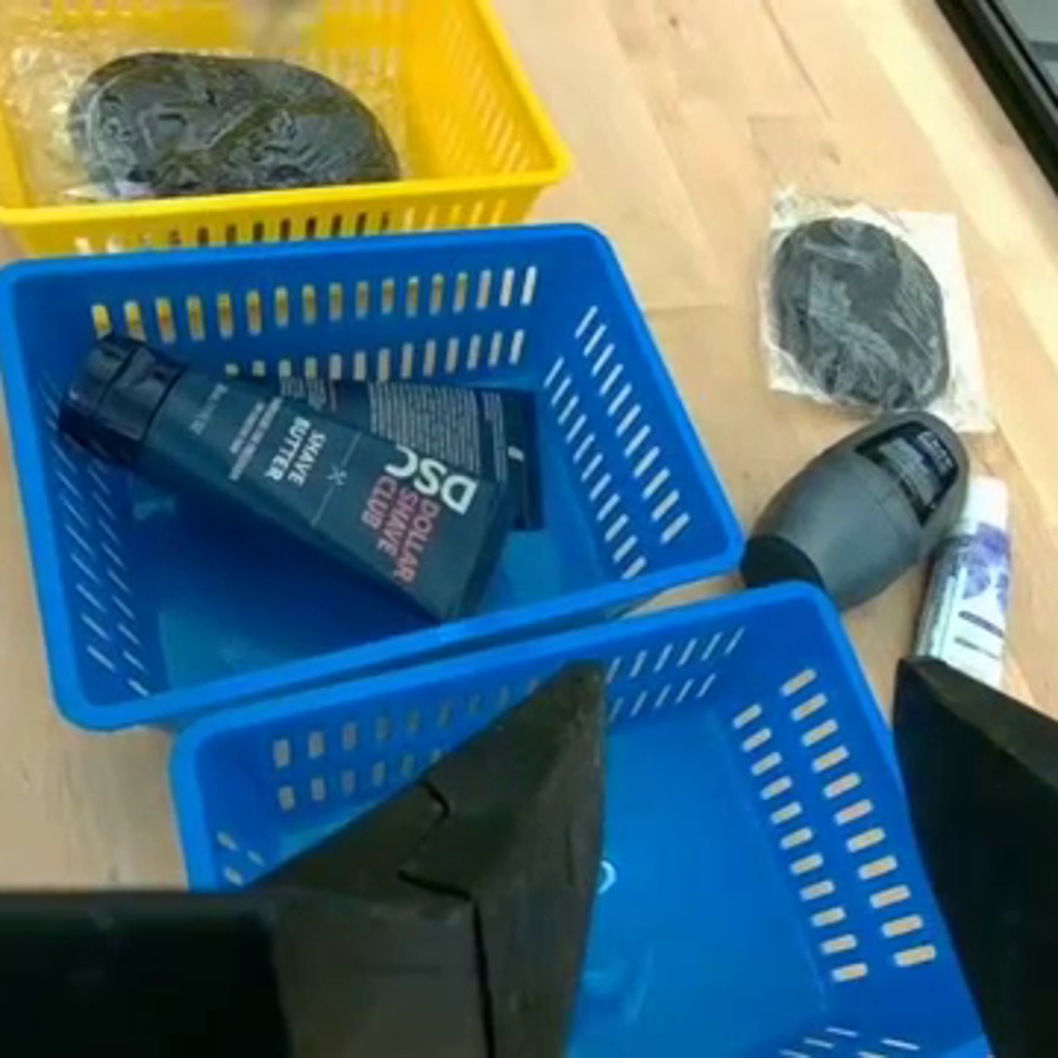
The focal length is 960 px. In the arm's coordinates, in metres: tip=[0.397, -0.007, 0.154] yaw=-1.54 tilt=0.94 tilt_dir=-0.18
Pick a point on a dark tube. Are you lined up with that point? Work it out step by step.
Dark tube: at (301, 456)
Spot straight below the gripper: (527, 923)
Error right in the picture ≈ -0.069 m
Error up in the picture ≈ 0.090 m
Picture right, in the arm's axes = (cos(yaw), sin(yaw)) = (cos(-1.54), sin(-1.54)) = (0.031, -1.000)
Picture up, in the arm's axes = (-sin(yaw), cos(yaw)) = (1.000, 0.031)
Move = error right × picture right + error up × picture up = -0.069 × (0.031, -1.000) + 0.090 × (1.000, 0.031) = (0.088, 0.072) m
New position = tip + move = (0.397, -0.007) + (0.088, 0.072) = (0.485, 0.065) m
Length of the move = √(0.088² + 0.072²) = 0.114 m
Lined up (within 0.02 m)? 0.114 ≥ 0.02, so no
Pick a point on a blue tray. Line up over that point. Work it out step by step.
Blue tray: at (63, 648)
Spot straight below the gripper: (527, 923)
Error right in the picture ≈ -0.101 m
Error up in the picture ≈ 0.033 m
Picture right, in the arm's axes = (cos(yaw), sin(yaw)) = (cos(-1.54), sin(-1.54)) = (0.031, -1.000)
Picture up, in the arm's axes = (-sin(yaw), cos(yaw)) = (1.000, 0.031)
Move = error right × picture right + error up × picture up = -0.101 × (0.031, -1.000) + 0.033 × (1.000, 0.031) = (0.030, 0.102) m
New position = tip + move = (0.397, -0.007) + (0.030, 0.102) = (0.427, 0.095) m
Length of the move = √(0.030² + 0.102²) = 0.106 m
Lined up before moving (within 0.02 m)? 0.106 ≥ 0.02, so no
